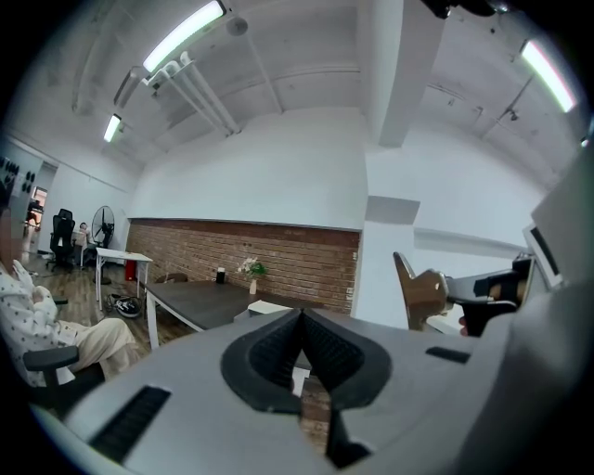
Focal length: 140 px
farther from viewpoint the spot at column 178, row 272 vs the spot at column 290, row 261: spot at column 178, row 272
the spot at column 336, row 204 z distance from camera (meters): 1.17
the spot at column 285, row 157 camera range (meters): 1.38
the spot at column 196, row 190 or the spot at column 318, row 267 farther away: spot at column 196, row 190
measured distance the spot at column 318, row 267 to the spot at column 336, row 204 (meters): 0.58
